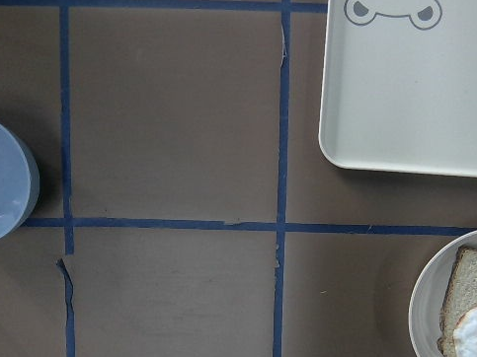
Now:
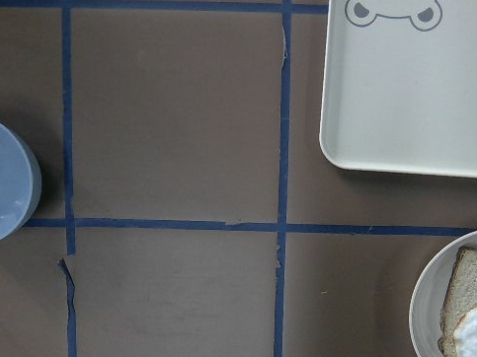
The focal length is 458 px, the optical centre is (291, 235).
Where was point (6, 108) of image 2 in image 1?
[4, 108]
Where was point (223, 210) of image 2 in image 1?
[222, 210]
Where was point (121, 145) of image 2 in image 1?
[120, 144]
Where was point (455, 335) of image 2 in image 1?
[455, 335]
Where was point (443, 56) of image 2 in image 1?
[443, 55]
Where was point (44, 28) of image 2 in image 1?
[42, 26]
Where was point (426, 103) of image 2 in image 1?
[425, 102]
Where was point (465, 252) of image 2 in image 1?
[465, 252]
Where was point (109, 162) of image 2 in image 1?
[107, 161]
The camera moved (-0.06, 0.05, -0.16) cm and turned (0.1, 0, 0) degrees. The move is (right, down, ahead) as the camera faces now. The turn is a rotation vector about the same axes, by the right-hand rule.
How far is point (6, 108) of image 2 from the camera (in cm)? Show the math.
Same point in image 1: (4, 108)
Lens distortion: small
With the camera's turn undone = (4, 108) rotated by (-0.1, 0, 0) degrees = (4, 109)
Disparity in x = 4 - 6 = -2 px, too small to triangulate
Depth ≈ 50.6 cm
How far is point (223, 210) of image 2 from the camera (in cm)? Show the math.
Same point in image 1: (222, 210)
Lens distortion: small
With the camera's turn undone = (222, 210) rotated by (-0.1, 0, 0) degrees = (222, 211)
Disparity in x = 222 - 223 = -1 px, too small to triangulate
Depth ≈ 51.7 cm
